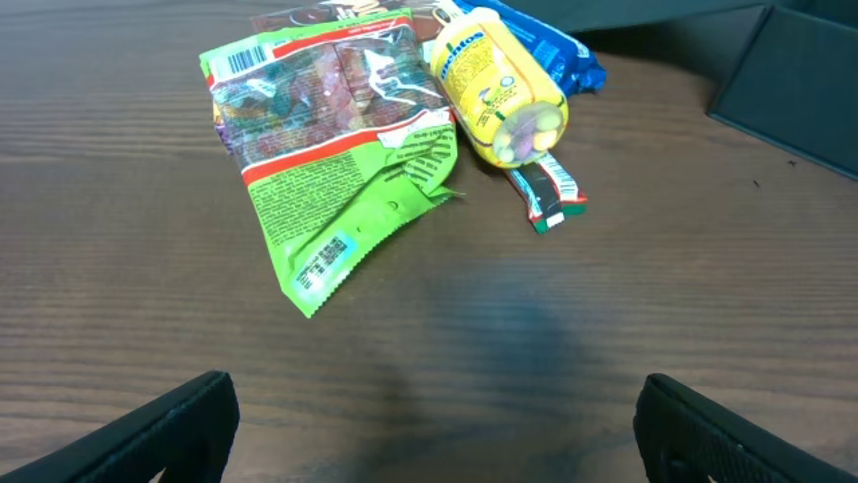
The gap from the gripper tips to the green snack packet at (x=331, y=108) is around 8.1 inches.
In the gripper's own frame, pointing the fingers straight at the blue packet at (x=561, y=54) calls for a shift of 3.6 inches to the right and 2.2 inches up.
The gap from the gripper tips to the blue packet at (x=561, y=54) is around 11.3 inches.
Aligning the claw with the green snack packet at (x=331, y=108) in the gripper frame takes 2.3 inches to the left and 1.2 inches up.
